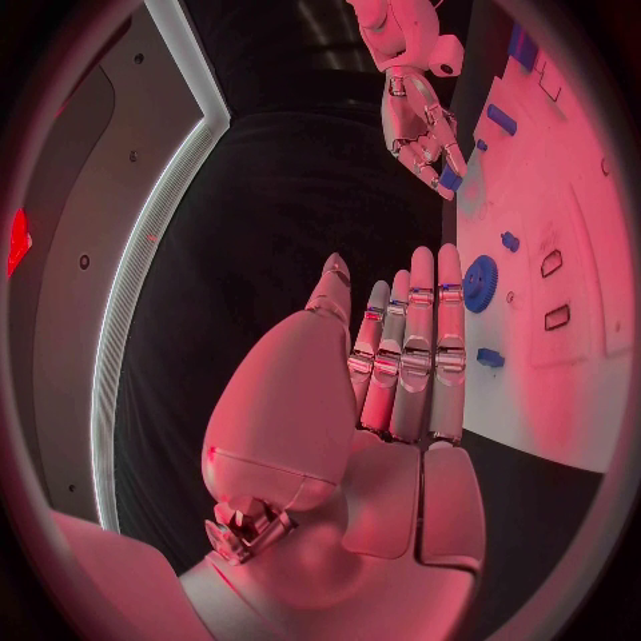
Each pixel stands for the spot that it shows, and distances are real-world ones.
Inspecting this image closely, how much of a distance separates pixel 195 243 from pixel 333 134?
2.760ft

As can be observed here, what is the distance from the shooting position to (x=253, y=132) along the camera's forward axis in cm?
85.6

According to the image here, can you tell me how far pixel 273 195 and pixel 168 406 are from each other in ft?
3.098

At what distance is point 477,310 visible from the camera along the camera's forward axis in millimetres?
192

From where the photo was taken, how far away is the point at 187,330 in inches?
27.15

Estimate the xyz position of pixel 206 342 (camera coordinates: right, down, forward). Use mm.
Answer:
(-493, 70, 668)

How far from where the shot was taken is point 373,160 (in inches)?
27.29

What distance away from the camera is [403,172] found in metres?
0.664

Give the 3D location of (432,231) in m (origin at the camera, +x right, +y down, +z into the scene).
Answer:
(0.429, -0.286, 0.610)

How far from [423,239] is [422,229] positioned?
4.0 cm

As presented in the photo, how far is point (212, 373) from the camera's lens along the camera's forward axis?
64.5cm

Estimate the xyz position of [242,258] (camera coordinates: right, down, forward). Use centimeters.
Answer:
(-34.1, -21.3, 70.1)

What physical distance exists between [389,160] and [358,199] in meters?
0.255

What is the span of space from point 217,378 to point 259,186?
0.727 metres

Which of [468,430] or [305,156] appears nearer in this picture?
[468,430]

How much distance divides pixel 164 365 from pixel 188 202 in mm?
766

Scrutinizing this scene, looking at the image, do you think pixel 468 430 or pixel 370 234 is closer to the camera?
pixel 468 430

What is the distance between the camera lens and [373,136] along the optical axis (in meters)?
0.717

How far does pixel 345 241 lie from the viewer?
0.652 metres

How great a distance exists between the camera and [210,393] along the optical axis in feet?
2.081

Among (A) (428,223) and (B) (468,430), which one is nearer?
(B) (468,430)
